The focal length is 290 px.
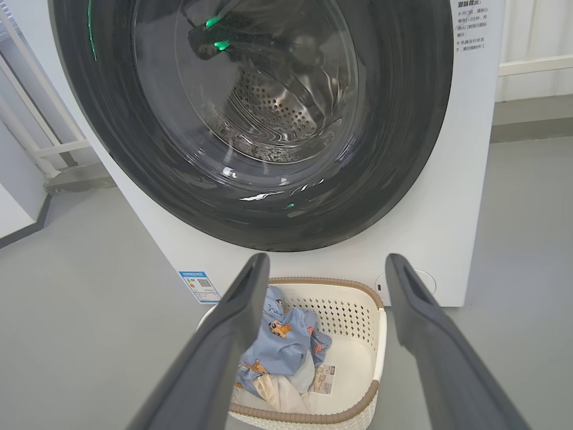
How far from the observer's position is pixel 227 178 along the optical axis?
462 mm

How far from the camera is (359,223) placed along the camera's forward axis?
0.386 m

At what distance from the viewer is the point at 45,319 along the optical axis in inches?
32.11

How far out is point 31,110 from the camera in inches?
58.02

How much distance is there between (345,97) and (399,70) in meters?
0.095

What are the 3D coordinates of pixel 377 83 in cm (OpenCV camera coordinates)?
(9.7, -14.0, 30.3)

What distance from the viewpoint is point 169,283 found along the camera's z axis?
0.806 m

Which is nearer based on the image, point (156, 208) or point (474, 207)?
point (474, 207)

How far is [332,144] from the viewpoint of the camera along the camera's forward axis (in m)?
0.402

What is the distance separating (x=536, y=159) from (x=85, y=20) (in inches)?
43.64

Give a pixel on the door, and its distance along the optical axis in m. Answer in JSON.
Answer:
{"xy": [401, 149], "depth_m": 0.312}

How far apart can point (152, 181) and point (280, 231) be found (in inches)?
8.15

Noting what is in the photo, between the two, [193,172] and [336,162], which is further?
[193,172]

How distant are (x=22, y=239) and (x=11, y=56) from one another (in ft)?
2.669

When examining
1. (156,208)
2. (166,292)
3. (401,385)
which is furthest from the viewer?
(166,292)

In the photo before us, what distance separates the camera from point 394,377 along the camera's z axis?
45.2 centimetres

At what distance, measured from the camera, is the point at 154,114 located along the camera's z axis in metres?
0.425

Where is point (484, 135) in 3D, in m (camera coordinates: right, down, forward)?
(0.230, -0.092, 0.317)
